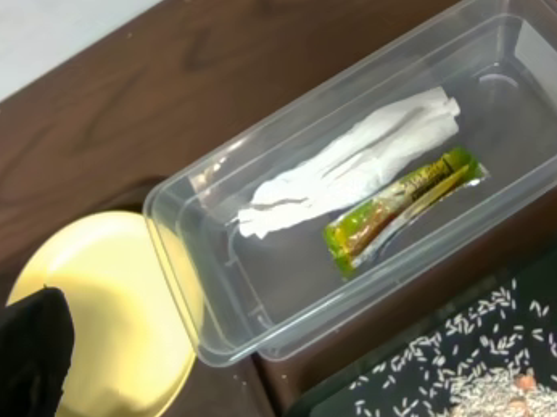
tool tip to the yellow plate @ (x=95, y=261), distance please
My estimate: 43.3 cm.

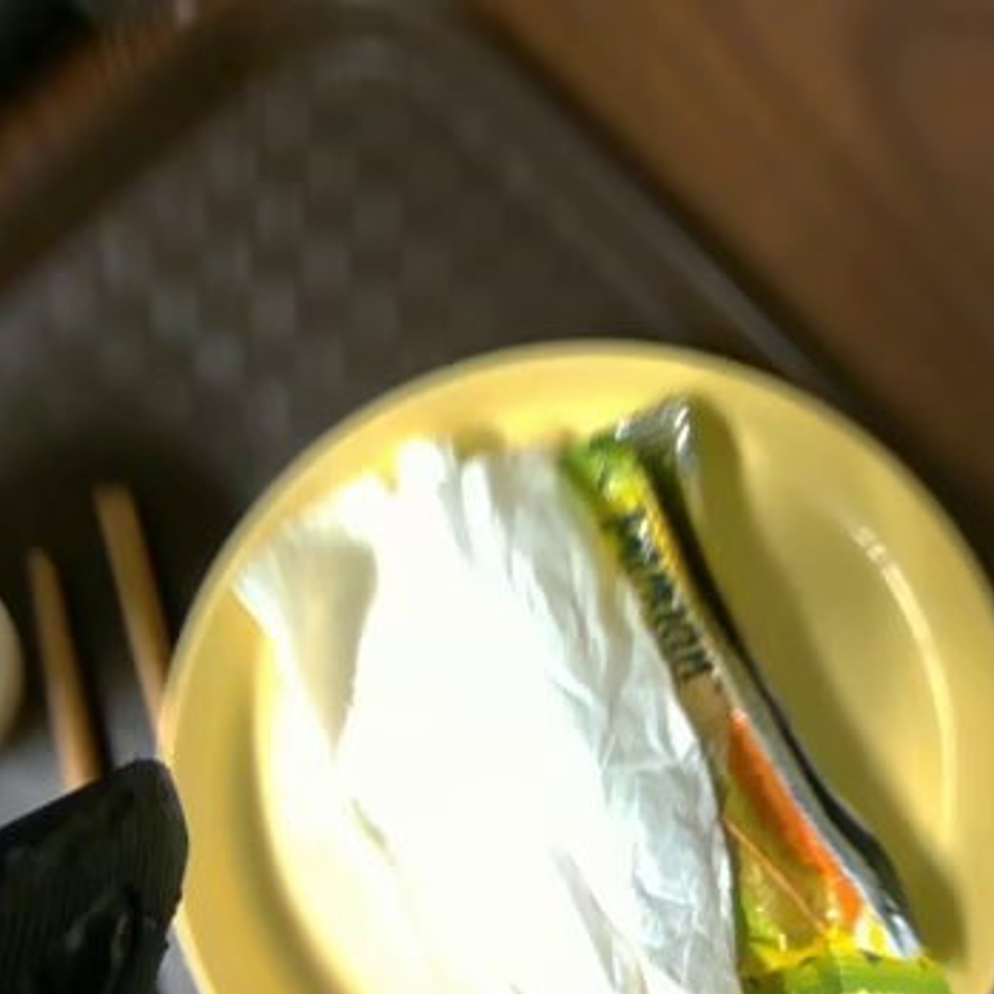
tool tip to the yellow plate @ (x=847, y=573), distance please
My estimate: 13.1 cm.

